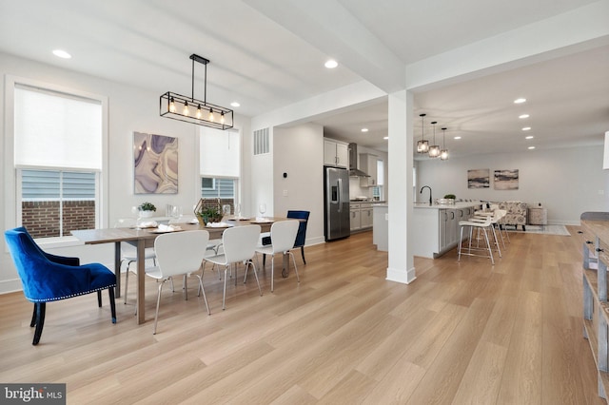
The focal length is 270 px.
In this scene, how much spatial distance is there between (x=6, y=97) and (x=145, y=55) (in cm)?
170

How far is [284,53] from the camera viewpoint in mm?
3168

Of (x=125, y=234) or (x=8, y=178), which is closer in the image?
(x=125, y=234)

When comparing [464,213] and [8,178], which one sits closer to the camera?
[8,178]

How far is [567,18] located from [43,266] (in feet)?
15.8

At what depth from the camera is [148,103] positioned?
4277mm

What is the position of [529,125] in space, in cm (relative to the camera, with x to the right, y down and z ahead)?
(521, -179, 626)

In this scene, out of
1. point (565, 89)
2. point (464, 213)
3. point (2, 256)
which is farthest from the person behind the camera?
point (464, 213)

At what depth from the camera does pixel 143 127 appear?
4230 millimetres

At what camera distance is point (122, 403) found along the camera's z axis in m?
1.47

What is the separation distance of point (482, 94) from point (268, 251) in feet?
13.7

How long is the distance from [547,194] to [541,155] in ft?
4.60

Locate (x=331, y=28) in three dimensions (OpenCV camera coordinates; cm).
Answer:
(22, -144, 224)

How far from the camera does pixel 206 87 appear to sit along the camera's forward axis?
413cm

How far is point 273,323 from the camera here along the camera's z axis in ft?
7.88

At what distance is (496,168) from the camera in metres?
10.4

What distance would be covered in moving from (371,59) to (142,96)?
3.53 m

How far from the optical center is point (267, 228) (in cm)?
346

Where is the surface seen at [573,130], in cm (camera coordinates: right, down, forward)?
(681, -182, 685)

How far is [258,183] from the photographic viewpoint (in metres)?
5.64

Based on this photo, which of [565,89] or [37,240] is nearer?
[37,240]

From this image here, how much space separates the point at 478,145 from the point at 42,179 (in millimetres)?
10728

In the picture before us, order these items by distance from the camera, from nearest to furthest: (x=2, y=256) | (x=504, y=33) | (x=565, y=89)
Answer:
(x=504, y=33)
(x=2, y=256)
(x=565, y=89)
